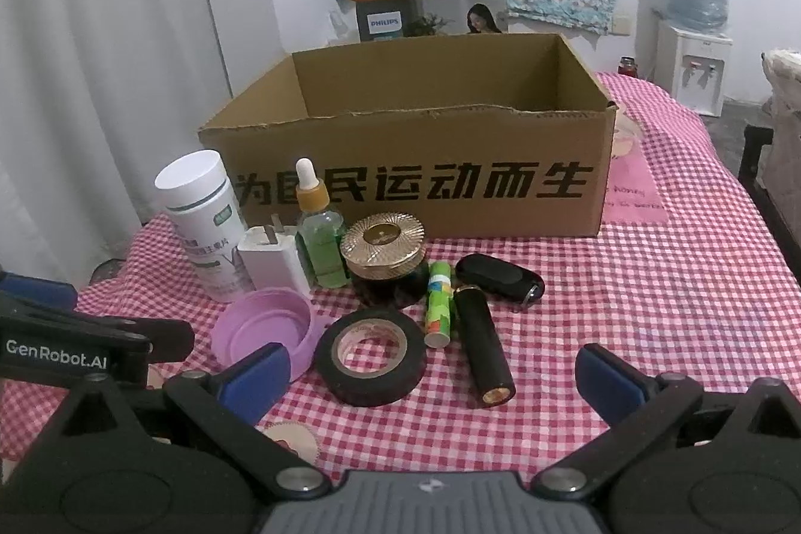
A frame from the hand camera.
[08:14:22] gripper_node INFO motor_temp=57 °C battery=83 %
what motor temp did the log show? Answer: 57 °C
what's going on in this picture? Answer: a robot gripper is facing a checked tablecloth with an open cardboard box and a cluster of small items in front of it, like a dropper bottle, a jar, a roll of tape and a plug adapter.
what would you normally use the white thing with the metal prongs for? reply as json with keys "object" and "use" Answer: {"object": "plug-in charger", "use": "plugging into a wall socket to power or charge a device"}
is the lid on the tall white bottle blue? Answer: no, the lid is white
